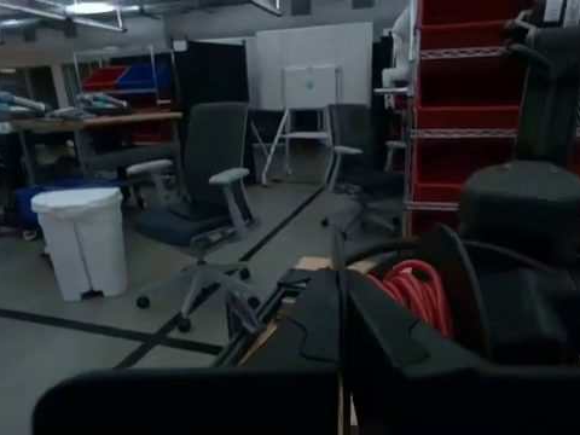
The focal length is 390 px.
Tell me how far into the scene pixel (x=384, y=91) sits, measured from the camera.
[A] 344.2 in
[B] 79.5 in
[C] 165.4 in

B

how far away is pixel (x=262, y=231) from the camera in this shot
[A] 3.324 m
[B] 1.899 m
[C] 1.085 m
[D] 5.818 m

A

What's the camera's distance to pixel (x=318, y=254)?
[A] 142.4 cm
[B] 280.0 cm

B

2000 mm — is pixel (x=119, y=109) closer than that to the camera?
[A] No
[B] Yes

A

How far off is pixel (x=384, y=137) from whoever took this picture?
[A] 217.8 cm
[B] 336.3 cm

B

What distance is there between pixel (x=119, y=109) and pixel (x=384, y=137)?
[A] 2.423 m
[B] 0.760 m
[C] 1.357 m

A

